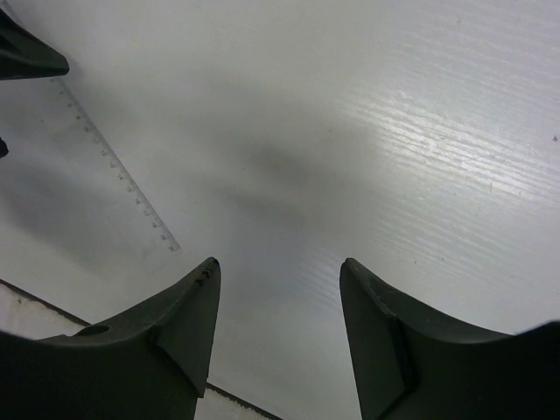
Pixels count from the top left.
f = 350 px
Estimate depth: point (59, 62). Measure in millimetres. 193
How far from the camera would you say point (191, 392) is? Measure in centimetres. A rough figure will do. 10
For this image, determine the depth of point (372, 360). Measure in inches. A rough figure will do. 4
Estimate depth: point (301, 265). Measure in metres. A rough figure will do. 0.22
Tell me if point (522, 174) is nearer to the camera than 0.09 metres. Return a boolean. False
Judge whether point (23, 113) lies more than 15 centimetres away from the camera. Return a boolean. True
